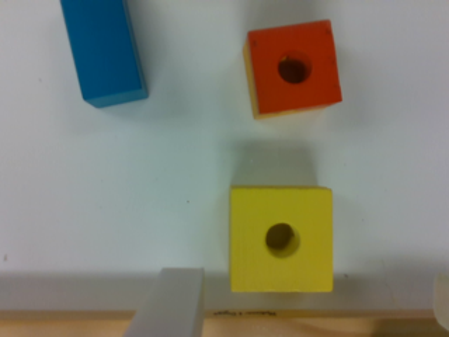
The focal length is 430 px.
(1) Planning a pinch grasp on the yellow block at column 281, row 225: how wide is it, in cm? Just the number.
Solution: 4.9
